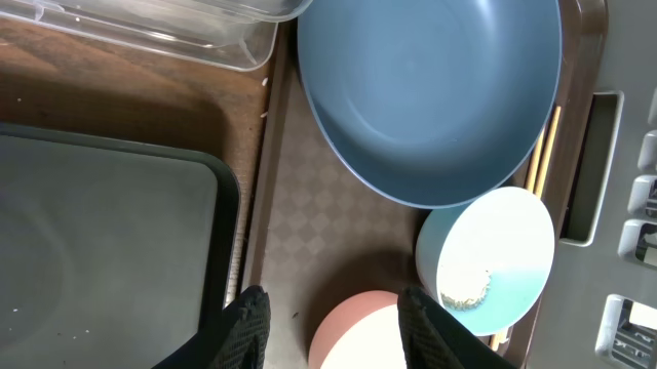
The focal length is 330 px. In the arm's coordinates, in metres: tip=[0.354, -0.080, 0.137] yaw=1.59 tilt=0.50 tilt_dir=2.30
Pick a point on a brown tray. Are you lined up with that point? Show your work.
Brown tray: pixel (334, 235)
Going straight down, the gripper lands at: (249, 208)
Error right in the image ≈ 0.064 m
Error up in the image ≈ -0.025 m
Image right, in the arm's axes = (cos(yaw), sin(yaw)) = (cos(1.59), sin(1.59)) = (-0.019, 1.000)
Image up, in the arm's axes = (-sin(yaw), cos(yaw)) = (-1.000, -0.019)
Move = error right × image right + error up × image up = 0.064 × (-0.019, 1.000) + (-0.025) × (-1.000, -0.019) = (0.024, 0.064) m
New position = tip + move = (0.354, -0.080) + (0.024, 0.064) = (0.378, -0.016) m
Length of the move = √(0.024² + 0.064²) = 0.068 m
Lined up (within 0.02 m)? 0.068 ≥ 0.02, so no
